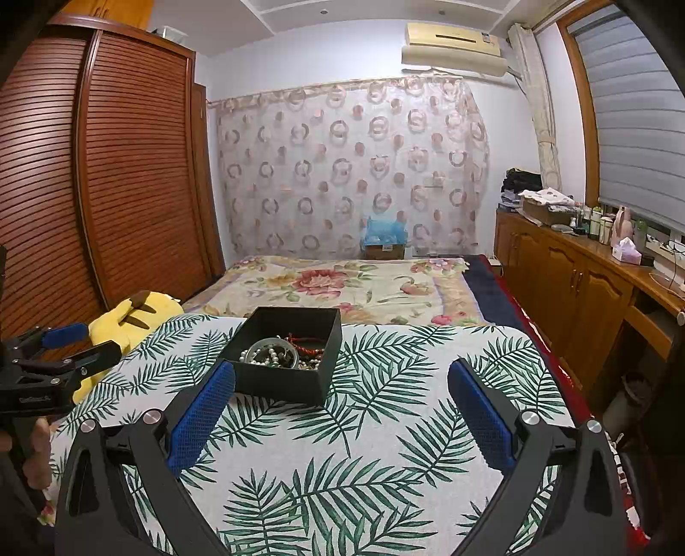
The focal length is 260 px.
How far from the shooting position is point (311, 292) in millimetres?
1205

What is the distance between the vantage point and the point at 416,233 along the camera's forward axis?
209.0cm

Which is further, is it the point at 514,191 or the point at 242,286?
the point at 514,191

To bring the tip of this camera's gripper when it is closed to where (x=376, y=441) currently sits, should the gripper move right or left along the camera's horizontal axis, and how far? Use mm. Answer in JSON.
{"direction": "right", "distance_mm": 34}

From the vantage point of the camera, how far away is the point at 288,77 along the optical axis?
1.671m

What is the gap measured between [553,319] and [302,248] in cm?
199.7

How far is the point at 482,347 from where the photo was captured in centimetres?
33.8

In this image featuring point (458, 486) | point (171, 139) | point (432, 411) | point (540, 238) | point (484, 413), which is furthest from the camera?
point (540, 238)

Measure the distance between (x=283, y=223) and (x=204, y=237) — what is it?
37.34 inches

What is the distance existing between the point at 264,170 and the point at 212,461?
7.331 ft

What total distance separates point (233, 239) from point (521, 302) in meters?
2.493

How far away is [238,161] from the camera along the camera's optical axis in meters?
2.006

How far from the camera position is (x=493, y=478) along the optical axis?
0.164 metres

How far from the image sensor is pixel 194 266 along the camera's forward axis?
1.260 m

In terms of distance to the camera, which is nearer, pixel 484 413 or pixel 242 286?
pixel 484 413

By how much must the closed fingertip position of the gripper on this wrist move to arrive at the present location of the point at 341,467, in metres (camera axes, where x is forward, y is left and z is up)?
(0.076, 0.001, -0.130)

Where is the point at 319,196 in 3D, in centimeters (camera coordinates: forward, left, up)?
(208.1, 18.1, 75.9)

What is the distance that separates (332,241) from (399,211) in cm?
61.9

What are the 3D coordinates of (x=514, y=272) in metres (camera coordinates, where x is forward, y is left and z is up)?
(1.659, -1.288, 0.122)

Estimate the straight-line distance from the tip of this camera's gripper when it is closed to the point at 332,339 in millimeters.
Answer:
190

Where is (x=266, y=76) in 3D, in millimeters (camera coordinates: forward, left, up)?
(1673, 653, 1848)

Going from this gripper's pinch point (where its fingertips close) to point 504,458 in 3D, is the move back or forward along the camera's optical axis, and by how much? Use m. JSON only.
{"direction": "back", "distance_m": 0.075}

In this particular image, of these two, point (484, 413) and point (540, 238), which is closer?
point (484, 413)

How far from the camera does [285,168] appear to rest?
200.4 cm

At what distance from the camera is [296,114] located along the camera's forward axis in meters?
1.804

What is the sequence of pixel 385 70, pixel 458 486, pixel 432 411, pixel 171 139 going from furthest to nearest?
pixel 385 70
pixel 171 139
pixel 432 411
pixel 458 486

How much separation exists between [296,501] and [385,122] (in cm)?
222.1
